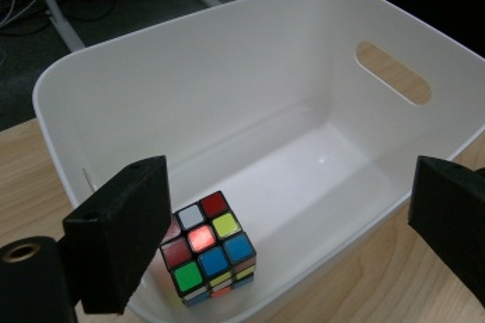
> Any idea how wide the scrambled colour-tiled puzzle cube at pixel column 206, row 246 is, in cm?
Roughly 5.5 centimeters
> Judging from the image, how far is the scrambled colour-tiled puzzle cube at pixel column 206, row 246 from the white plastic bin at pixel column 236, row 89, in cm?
Roughly 15.2 centimeters
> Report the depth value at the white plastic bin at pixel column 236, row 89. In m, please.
Roughly 0.292 meters
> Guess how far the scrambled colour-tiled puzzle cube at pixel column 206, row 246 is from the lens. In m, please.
Roughly 0.206 meters
